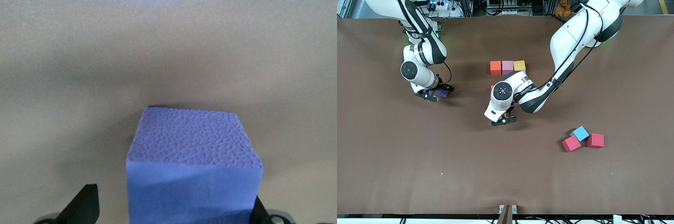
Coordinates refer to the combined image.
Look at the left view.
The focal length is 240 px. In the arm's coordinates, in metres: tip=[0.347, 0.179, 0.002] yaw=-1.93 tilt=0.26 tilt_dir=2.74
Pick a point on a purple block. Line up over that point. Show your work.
Purple block: at (195, 142)
Going straight down, the gripper lands at: (169, 176)
Offset right in the image ≈ 0.016 m
Offset up in the image ≈ 0.053 m
Image right, in the arm's axes = (cos(yaw), sin(yaw)) = (cos(-1.93), sin(-1.93)) = (-0.352, -0.936)
Image up, in the arm's axes = (-sin(yaw), cos(yaw)) = (0.936, -0.352)
Move = offset right · image right + offset up · image up = 0.016 · (-0.352, -0.936) + 0.053 · (0.936, -0.352) = (0.044, -0.034) m
Target = tip + move = (0.347, 0.179) + (0.044, -0.034) = (0.391, 0.145) m
Length of the move = √(0.044² + (-0.034)²) = 0.056 m
Already lined up (within 0.02 m)? 0.056 ≥ 0.02, so no
